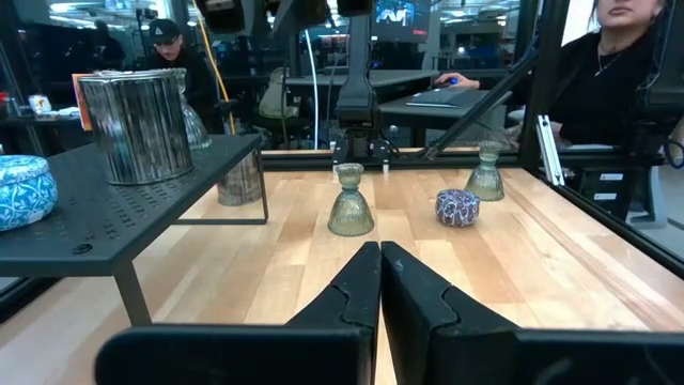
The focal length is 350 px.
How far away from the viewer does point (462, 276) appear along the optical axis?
0.402 metres

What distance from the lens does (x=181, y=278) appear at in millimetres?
412

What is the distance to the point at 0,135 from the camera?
1773 mm

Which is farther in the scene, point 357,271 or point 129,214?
point 129,214

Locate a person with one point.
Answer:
(641, 64)

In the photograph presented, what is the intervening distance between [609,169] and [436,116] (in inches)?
19.04

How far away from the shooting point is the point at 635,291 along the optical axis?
37.4 centimetres

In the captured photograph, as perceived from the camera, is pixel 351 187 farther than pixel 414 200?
No

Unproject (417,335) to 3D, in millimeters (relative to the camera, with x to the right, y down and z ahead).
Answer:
(14, 27, 66)

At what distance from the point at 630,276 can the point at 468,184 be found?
27.7 centimetres

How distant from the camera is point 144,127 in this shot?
29.5cm

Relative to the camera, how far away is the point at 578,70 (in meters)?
0.941

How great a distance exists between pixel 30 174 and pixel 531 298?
44.9 cm

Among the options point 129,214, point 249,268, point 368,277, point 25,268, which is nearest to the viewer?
point 368,277

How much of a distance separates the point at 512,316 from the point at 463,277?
71mm

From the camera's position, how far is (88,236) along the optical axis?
0.219m

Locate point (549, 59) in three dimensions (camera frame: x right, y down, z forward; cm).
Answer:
(39.5, -26.3, 66.1)

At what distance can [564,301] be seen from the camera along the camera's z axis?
1.185ft
